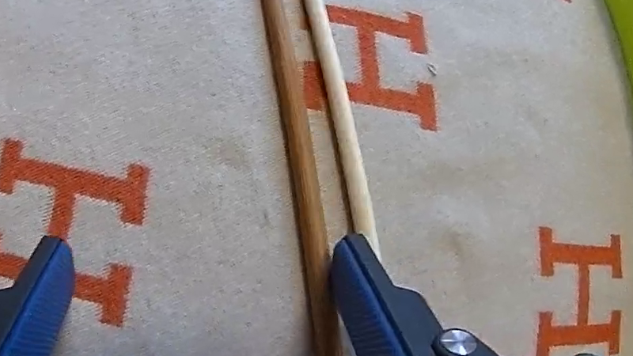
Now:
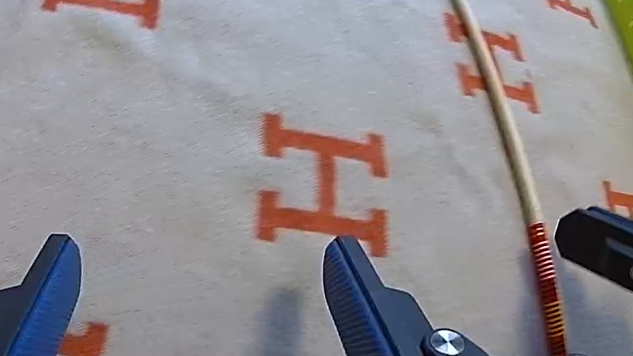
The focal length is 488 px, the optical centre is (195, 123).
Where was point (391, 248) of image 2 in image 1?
[129, 317]
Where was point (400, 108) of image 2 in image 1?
[187, 130]
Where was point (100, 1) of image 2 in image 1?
out of view
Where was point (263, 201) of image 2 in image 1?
out of view
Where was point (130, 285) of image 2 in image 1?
out of view
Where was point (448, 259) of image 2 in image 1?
[217, 340]
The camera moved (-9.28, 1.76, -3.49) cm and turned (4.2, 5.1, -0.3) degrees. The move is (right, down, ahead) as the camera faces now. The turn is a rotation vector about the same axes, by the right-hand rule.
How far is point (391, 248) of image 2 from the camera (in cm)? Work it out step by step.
Match in image 1: (129, 317)
Lens distortion: too large to triangulate
Depth by eye ≈ 14.9 cm
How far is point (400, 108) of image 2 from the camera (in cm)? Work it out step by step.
Match in image 1: (187, 130)
Lens distortion: too large to triangulate
Depth by eye ≈ 17.4 cm
